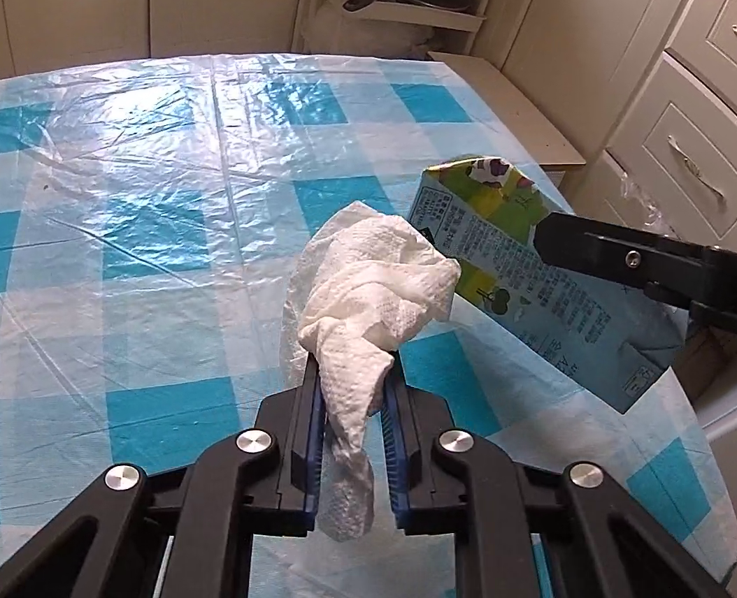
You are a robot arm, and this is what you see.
(1) What is the true 3D distance from pixel column 675, row 428 to pixel column 221, row 272? Reply in plain English.
Solution: It comes to 10.8 in.
(2) How much distance separates the camera from pixel column 612, row 435? Reply in plain English.
Solution: I'd say 7.8 in.
(3) Please give distance of the blue-and-white checked table at column 70, row 229 from pixel column 545, row 150. Reply in plain English. Write "unknown" for anything that's not in the picture.
Solution: Somewhere around 28.5 in.
(4) Locate a carton and estimate the distance from the camera (inches). Write "unknown" for anything that's not in the picture.
Solution: column 497, row 243, 6.5 in
